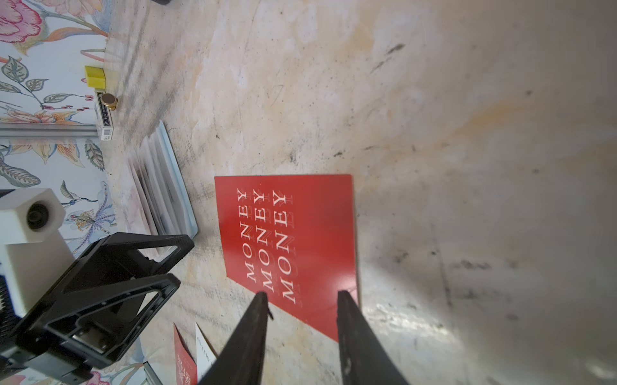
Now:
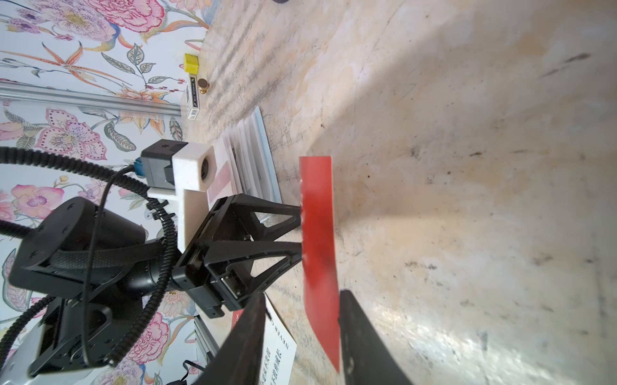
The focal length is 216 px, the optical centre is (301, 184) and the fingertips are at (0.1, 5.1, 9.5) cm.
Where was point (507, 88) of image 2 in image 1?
[351, 83]
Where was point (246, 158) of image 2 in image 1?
[154, 180]
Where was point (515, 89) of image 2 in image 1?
[357, 84]
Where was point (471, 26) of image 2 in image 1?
[315, 21]
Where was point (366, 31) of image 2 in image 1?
[236, 31]
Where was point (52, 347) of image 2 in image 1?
out of view
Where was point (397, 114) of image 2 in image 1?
[274, 118]
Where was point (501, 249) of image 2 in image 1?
[370, 250]
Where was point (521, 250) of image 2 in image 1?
[384, 250]
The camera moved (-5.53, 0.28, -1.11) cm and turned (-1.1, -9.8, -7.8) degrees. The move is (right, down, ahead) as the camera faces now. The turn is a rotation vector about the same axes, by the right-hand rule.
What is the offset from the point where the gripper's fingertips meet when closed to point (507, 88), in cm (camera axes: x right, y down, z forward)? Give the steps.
Match in image 1: (351, 83)
Lens distortion: small
Without the rotation = (351, 83) rotated by (1.1, 9.8, 7.8) degrees = (407, 82)
Parallax in x = 407 - 507 = -100 px
Pixels from centre = 407 - 301 = 106 px
Depth = (focal length · move right - pixels from centre · move ahead) / parallax = (216 · (-5.53) - 106 · (-1.11)) / (-100) = (-1194.48 - (-117.66)) / (-100) = -1076.82 / (-100) = 10.8 cm
Right of the camera ≈ 10.4 cm
Down from the camera ≈ -4.5 cm
Offset = (right, down, depth) - fingertips = (10.4, -4.5, 10.8) - (0.1, 5.1, 9.5) = (10.3, -9.6, 1.3) cm
Between the fingers? no
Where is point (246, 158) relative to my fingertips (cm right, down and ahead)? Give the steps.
Match in image 1: (154, 180)
Lens distortion: small
Without the rotation = (154, 180) rotated by (1.1, 9.8, 7.8) degrees = (205, 161)
Parallax in x = 205 - 246 = -41 px
Pixels from centre = 205 - 301 = -96 px
Depth = (focal length · move right - pixels from centre · move ahead) / parallax = (216 · (-5.53) - (-96) · (-1.11)) / (-41) = (-1194.48 - 106.56) / (-41) = -1301.04 / (-41) = 31.7 cm
Right of the camera ≈ -8.0 cm
Down from the camera ≈ -3.6 cm
Offset = (right, down, depth) - fingertips = (-8.0, -3.6, 31.7) - (0.1, 5.1, 9.5) = (-8.1, -8.7, 22.2) cm
Between the fingers? no
